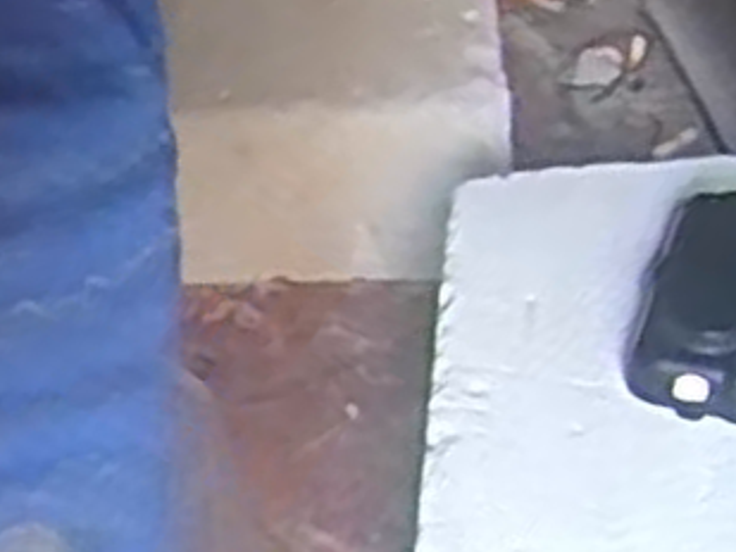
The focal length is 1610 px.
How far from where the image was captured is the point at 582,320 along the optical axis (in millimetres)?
591

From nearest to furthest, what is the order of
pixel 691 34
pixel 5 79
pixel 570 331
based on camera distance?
pixel 5 79 < pixel 570 331 < pixel 691 34

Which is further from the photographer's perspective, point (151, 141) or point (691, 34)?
point (691, 34)

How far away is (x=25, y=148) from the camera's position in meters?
0.271

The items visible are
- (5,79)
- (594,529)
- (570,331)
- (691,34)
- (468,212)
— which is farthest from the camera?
(691,34)

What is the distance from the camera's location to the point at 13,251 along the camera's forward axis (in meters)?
0.271

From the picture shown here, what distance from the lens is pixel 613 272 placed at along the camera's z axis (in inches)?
23.98

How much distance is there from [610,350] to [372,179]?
19.9 centimetres

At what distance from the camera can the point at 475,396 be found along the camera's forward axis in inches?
22.28

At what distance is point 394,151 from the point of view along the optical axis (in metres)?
0.730

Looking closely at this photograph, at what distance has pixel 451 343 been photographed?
590 millimetres

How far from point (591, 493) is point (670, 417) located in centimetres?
4.4

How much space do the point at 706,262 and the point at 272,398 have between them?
0.219 meters

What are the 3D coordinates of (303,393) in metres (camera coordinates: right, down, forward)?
(-0.029, 0.053, 0.722)

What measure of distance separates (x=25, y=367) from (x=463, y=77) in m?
0.494

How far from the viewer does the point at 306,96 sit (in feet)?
2.376

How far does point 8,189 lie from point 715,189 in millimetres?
412

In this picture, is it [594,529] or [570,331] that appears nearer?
[594,529]

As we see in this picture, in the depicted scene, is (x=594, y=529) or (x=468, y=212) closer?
(x=594, y=529)

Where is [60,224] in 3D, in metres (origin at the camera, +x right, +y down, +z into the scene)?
(-0.052, -0.009, 0.275)

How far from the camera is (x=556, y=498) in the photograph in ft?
1.735

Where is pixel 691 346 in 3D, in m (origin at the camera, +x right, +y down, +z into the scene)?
(0.109, 0.024, 0.546)

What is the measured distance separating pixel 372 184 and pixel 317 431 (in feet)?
0.390
